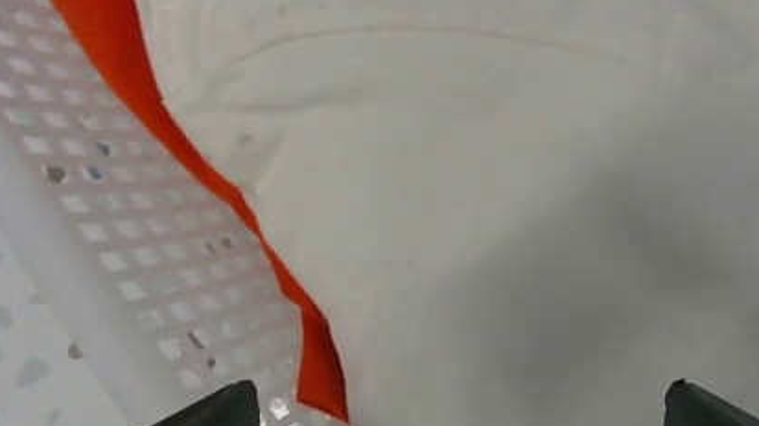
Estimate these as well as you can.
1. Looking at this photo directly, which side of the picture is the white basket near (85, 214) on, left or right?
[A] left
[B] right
[A]
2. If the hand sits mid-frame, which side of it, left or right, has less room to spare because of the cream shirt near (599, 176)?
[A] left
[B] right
[B]
